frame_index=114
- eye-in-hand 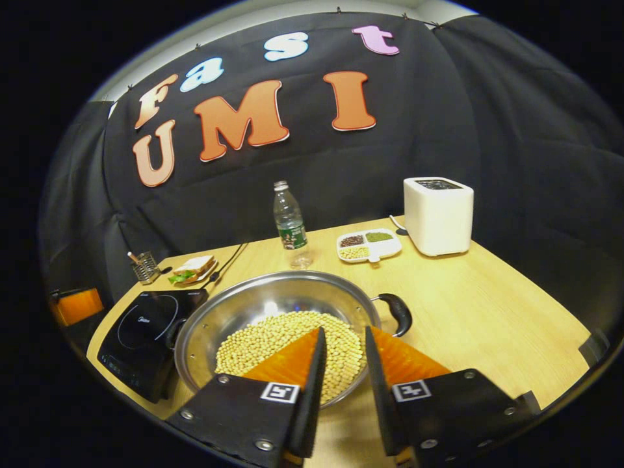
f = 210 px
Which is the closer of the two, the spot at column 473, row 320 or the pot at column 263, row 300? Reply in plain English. The nearer to the camera, of the spot at column 473, row 320 and the pot at column 263, row 300, is the spot at column 473, row 320.
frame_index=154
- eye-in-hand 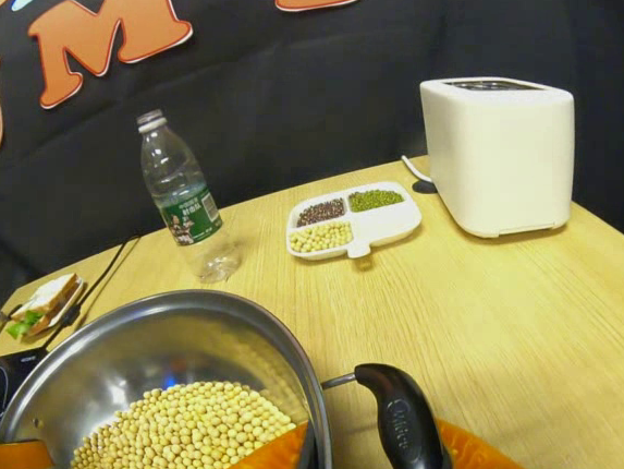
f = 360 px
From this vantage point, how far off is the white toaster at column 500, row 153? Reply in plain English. The depth of the white toaster at column 500, row 153 is 26.2 cm.
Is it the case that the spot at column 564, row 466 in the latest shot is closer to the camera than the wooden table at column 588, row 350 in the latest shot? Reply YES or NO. YES
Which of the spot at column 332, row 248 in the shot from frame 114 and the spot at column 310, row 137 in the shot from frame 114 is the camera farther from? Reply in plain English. Of the spot at column 332, row 248 in the shot from frame 114 and the spot at column 310, row 137 in the shot from frame 114, the one farther from the camera is the spot at column 310, row 137 in the shot from frame 114.
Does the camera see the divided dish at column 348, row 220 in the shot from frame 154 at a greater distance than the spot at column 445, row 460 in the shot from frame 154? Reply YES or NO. YES
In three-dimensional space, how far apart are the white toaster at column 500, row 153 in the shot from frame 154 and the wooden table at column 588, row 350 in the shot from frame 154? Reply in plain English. As the crow flies, the white toaster at column 500, row 153 in the shot from frame 154 to the wooden table at column 588, row 350 in the shot from frame 154 is 19.4 cm.
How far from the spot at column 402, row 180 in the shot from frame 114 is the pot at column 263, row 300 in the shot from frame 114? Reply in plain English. As the crow flies, the pot at column 263, row 300 in the shot from frame 114 to the spot at column 402, row 180 in the shot from frame 114 is 68.0 cm.
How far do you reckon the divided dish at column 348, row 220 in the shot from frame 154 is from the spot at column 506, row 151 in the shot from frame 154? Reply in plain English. The real-world distance between the divided dish at column 348, row 220 in the shot from frame 154 and the spot at column 506, row 151 in the shot from frame 154 is approximately 20.6 cm.
